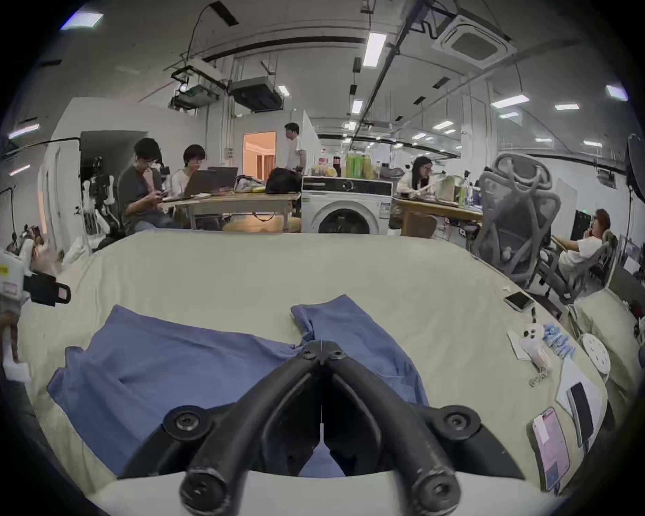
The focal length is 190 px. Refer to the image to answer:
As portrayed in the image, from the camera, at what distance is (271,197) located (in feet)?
3.349

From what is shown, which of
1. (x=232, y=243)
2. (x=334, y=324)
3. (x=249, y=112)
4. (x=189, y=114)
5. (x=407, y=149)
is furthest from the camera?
(x=407, y=149)

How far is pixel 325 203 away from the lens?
1.205 meters

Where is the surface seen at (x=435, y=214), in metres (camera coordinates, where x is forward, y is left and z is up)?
(1.167, -0.773, 0.294)

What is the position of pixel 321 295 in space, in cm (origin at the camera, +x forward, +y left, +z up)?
(44.5, 0.3, -8.6)

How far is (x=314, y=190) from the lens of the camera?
117.6 centimetres

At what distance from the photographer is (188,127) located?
3901mm

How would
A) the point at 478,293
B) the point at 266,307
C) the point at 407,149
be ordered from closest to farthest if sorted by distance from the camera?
the point at 266,307 → the point at 478,293 → the point at 407,149

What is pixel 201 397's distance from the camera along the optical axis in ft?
0.609

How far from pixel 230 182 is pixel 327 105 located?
6.982 meters

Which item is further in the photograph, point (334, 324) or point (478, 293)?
point (478, 293)

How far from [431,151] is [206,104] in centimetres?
849.7

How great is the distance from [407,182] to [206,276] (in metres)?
1.946

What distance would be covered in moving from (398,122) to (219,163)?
23.281 feet

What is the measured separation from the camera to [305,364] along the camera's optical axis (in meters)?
0.081

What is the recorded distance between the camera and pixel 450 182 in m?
1.084

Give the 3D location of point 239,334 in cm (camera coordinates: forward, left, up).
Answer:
(30.4, 14.6, -13.5)

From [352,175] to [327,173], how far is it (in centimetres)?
20.4

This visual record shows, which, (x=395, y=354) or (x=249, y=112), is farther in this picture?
(x=249, y=112)

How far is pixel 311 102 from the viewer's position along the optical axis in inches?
229.07

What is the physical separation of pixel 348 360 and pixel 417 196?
134.5 centimetres

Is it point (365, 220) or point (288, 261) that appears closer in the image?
point (288, 261)

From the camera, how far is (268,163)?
18.898 ft
